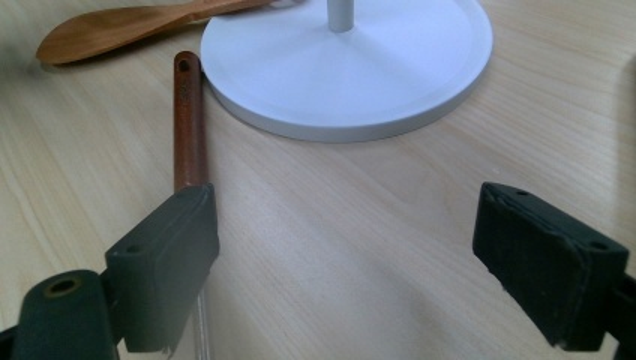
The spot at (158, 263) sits 0.064 m from the camera.
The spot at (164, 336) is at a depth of 0.068 m.
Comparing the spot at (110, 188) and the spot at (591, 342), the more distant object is the spot at (110, 188).
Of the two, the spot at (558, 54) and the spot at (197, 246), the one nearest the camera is the spot at (197, 246).
